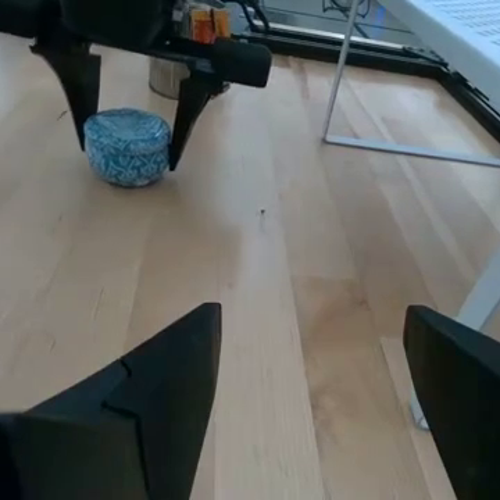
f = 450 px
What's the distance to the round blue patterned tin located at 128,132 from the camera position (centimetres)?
31.6 centimeters.
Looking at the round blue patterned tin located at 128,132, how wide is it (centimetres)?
5.7 centimeters.
